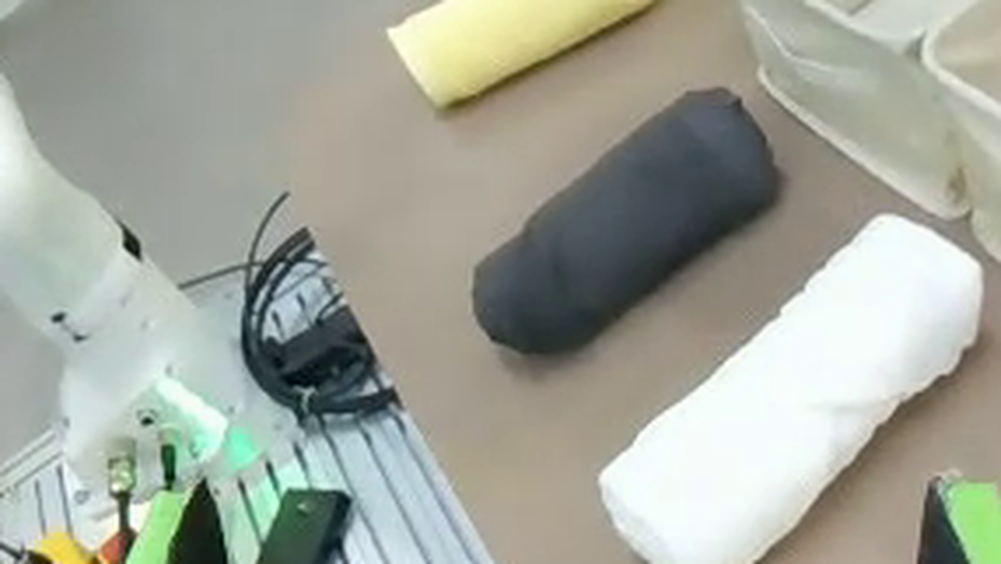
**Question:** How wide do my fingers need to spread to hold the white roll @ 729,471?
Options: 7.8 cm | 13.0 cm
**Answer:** 7.8 cm

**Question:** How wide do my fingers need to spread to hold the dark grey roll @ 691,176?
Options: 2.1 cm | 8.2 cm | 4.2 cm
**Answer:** 8.2 cm

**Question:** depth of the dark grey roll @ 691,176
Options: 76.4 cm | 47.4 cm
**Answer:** 76.4 cm

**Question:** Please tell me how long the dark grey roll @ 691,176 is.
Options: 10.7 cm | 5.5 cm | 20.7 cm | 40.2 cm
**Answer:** 20.7 cm

